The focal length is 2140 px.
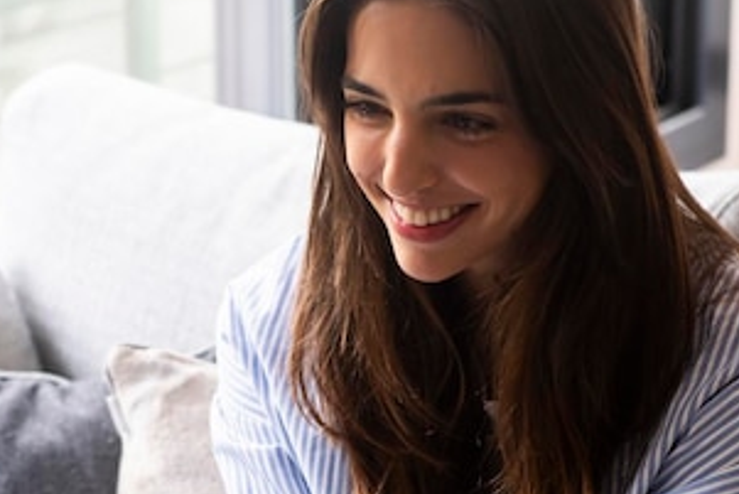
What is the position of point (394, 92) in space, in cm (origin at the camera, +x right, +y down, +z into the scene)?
(2, -10, 138)

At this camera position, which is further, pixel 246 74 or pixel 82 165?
pixel 246 74

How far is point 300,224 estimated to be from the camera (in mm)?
1967

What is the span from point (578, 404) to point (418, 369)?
5.5 inches

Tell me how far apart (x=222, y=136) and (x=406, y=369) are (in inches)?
25.5

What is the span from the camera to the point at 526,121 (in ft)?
4.43

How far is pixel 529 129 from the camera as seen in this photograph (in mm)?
1356

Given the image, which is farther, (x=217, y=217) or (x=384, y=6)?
(x=217, y=217)

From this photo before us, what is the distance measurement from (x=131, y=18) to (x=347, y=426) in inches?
59.1

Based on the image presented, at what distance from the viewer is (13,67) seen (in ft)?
9.04

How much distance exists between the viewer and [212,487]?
1.79m

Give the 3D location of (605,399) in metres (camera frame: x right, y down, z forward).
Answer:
(0.16, 0.10, 1.43)

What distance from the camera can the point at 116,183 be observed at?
2099 millimetres

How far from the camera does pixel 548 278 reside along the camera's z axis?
1416 millimetres

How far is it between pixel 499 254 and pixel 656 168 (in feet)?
0.45

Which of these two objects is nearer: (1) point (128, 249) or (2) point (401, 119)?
(2) point (401, 119)

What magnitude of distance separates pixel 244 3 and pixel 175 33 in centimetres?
11

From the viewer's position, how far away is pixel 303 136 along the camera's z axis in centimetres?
207

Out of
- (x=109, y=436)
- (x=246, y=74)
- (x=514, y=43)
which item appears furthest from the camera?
(x=246, y=74)

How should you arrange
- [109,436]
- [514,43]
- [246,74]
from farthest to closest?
[246,74], [109,436], [514,43]

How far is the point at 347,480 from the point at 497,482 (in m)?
0.11

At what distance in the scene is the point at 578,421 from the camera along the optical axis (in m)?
1.43

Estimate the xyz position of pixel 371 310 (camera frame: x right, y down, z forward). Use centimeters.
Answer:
(0, 4, 150)
